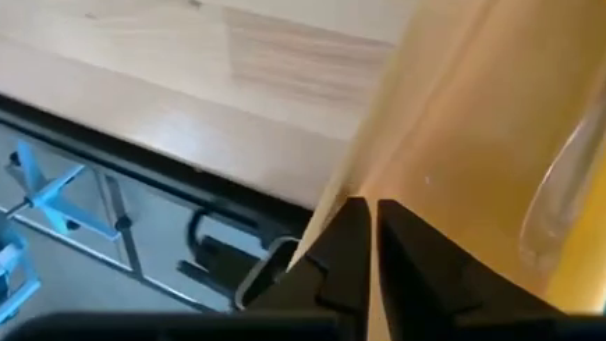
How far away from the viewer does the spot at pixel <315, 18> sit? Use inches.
6.5in.
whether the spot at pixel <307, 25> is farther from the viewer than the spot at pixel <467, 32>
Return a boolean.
True
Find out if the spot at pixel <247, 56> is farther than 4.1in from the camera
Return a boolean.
True
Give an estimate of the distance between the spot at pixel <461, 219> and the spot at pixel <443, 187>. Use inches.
0.6in.
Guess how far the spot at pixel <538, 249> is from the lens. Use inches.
6.6in.
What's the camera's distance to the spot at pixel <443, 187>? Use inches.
6.9in.
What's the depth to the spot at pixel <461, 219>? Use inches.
7.0in.
